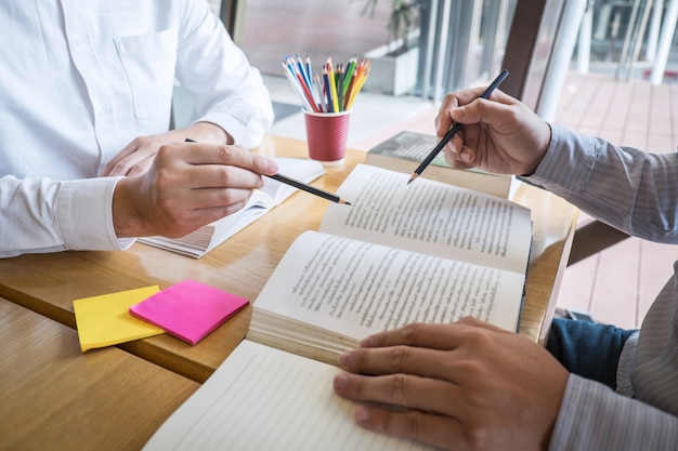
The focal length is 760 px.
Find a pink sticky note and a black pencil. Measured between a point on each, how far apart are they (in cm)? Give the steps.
Pink sticky note: at (188, 309), depth: about 58.5 cm
Black pencil: at (300, 185), depth: about 62.6 cm
Gap across the image: about 12.9 cm
Depth gap = 62.6 - 58.5 = 4.1 cm
Straight-line distance = sqrt(gap across the image^2 + depth gap^2) = sqrt(12.9^2 + 4.1^2) = 13.5 cm
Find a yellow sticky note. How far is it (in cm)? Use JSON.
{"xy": [112, 318], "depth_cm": 57.5}
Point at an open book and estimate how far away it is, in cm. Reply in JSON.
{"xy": [394, 264], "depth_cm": 60.1}
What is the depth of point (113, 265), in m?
0.66
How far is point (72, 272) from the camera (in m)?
0.64
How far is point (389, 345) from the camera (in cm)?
52.0
